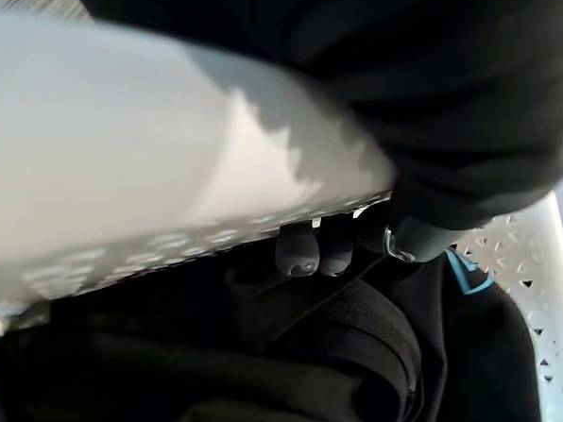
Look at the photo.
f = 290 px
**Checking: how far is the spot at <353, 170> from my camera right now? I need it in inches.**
3.1 in

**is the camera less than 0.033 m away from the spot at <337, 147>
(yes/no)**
no

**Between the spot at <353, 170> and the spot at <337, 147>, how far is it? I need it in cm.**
1.0 cm

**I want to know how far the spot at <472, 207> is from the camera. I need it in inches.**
3.1 in

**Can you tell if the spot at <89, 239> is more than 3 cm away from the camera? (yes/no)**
yes

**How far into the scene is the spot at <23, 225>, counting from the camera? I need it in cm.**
4.9 cm

